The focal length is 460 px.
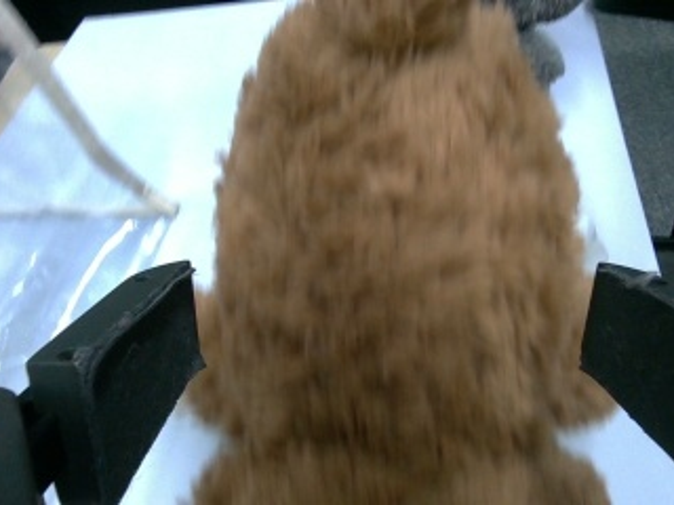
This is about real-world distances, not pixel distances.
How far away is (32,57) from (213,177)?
140 millimetres

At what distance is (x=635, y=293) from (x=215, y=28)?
452mm

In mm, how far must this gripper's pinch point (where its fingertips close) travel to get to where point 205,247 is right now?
210

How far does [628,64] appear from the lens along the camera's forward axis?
116.1cm

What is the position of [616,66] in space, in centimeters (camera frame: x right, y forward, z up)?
(73.0, 116.7, 48.8)

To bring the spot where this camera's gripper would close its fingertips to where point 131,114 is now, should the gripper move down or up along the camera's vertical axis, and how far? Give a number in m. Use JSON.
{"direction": "up", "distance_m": 0.124}

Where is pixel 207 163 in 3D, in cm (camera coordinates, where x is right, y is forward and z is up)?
(-9.5, 34.0, 6.6)

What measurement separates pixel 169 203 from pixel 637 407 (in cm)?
29.5

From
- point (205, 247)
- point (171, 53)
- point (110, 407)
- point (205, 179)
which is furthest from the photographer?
point (171, 53)

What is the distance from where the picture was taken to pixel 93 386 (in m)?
0.062

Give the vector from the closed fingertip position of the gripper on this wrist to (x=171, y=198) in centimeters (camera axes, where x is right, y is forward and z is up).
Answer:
(-13.0, 21.4, 4.6)

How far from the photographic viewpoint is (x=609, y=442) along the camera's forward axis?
197 mm

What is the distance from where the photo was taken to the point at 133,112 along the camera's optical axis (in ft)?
1.281

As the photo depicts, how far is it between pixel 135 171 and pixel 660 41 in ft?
4.598

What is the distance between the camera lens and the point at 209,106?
1.228 ft

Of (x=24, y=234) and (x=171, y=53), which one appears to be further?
(x=171, y=53)

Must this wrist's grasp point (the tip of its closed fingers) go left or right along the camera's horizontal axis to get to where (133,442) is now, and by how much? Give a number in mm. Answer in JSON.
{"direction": "left", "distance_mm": 45}

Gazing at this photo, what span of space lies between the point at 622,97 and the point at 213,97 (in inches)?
44.10

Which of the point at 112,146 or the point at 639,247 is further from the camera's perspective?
the point at 112,146

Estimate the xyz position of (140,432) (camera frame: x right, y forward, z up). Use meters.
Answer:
(-0.032, 0.075, -0.029)

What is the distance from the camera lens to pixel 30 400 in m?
0.062

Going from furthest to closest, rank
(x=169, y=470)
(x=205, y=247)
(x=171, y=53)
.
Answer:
(x=171, y=53) > (x=205, y=247) > (x=169, y=470)

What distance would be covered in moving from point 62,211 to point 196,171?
103mm

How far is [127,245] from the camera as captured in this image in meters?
0.312

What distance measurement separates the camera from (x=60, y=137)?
0.388 m

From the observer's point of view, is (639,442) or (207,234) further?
(207,234)

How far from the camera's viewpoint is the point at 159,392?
0.081 metres
